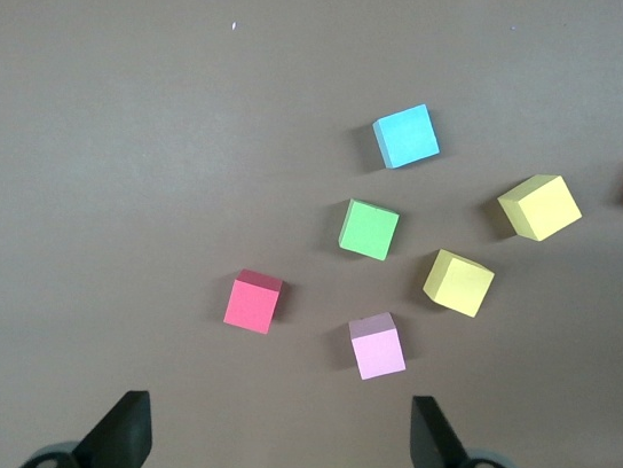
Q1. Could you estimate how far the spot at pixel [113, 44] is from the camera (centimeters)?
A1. approximately 58.3 cm

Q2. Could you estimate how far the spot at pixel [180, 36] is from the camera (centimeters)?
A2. approximately 58.0 cm

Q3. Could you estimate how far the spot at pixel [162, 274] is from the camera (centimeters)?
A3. approximately 62.5 cm

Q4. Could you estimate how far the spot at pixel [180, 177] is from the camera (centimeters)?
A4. approximately 60.6 cm

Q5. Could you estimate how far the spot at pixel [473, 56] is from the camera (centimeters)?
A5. approximately 57.9 cm

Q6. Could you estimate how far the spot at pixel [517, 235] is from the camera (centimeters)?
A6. approximately 61.2 cm

